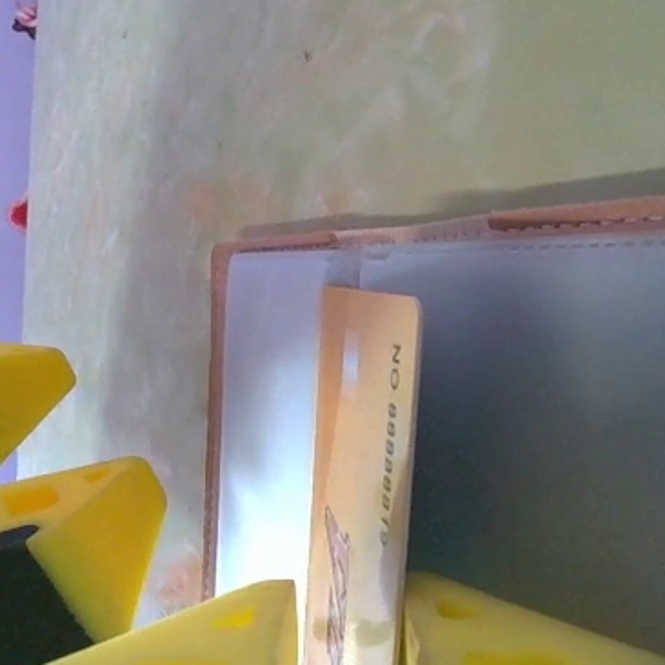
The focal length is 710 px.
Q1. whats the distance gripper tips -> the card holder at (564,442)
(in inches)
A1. approximately 1.4 in

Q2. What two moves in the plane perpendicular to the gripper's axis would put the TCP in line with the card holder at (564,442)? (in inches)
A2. right by 1.1 in; up by 0.9 in

